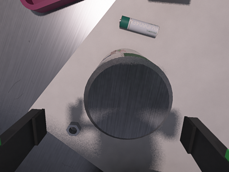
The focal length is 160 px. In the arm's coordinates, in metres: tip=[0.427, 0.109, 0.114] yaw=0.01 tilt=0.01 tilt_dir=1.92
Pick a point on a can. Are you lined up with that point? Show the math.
Can: pixel (127, 95)
Where the gripper would land: (114, 113)
Error right in the image ≈ 0.010 m
Error up in the image ≈ 0.016 m
Image right, in the arm's axes = (cos(yaw), sin(yaw)) = (cos(0.01), sin(0.01)) = (1.000, 0.010)
Image up, in the arm's axes = (-sin(yaw), cos(yaw)) = (-0.010, 1.000)
Move = error right · image right + error up · image up = 0.010 · (1.000, 0.010) + 0.016 · (-0.010, 1.000) = (0.010, 0.016) m
Target = tip + move = (0.427, 0.109) + (0.010, 0.016) = (0.437, 0.125) m
Distance to move = √(0.010² + 0.016²) = 0.019 m
Lined up (within 0.02 m)? 0.019 < 0.02, so yes
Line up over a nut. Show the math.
Nut: pixel (72, 131)
Where the gripper would land: (114, 113)
Error right in the image ≈ -0.067 m
Error up in the image ≈ -0.087 m
Image right, in the arm's axes = (cos(yaw), sin(yaw)) = (cos(0.01), sin(0.01)) = (1.000, 0.010)
Image up, in the arm's axes = (-sin(yaw), cos(yaw)) = (-0.010, 1.000)
Move = error right · image right + error up · image up = -0.067 · (1.000, 0.010) + (-0.087) · (-0.010, 1.000) = (-0.066, -0.088) m
Target = tip + move = (0.427, 0.109) + (-0.066, -0.088) = (0.361, 0.021) m
Distance to move = √((-0.066)² + (-0.088)²) = 0.110 m
Already lined up (within 0.02 m)? 0.110 ≥ 0.02, so no
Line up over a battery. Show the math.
Battery: pixel (138, 26)
Where the gripper would land: (114, 113)
Error right in the image ≈ 0.025 m
Error up in the image ≈ 0.076 m
Image right, in the arm's axes = (cos(yaw), sin(yaw)) = (cos(0.01), sin(0.01)) = (1.000, 0.010)
Image up, in the arm's axes = (-sin(yaw), cos(yaw)) = (-0.010, 1.000)
Move = error right · image right + error up · image up = 0.025 · (1.000, 0.010) + 0.076 · (-0.010, 1.000) = (0.024, 0.076) m
Target = tip + move = (0.427, 0.109) + (0.024, 0.076) = (0.451, 0.185) m
Distance to move = √(0.024² + 0.076²) = 0.080 m
Already lined up (within 0.02 m)? 0.080 ≥ 0.02, so no
